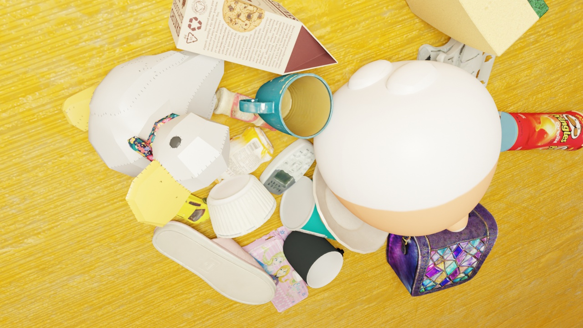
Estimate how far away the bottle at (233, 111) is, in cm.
63.7
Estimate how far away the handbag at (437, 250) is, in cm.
94.1
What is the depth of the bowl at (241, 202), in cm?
69.5
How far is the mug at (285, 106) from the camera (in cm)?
57.7
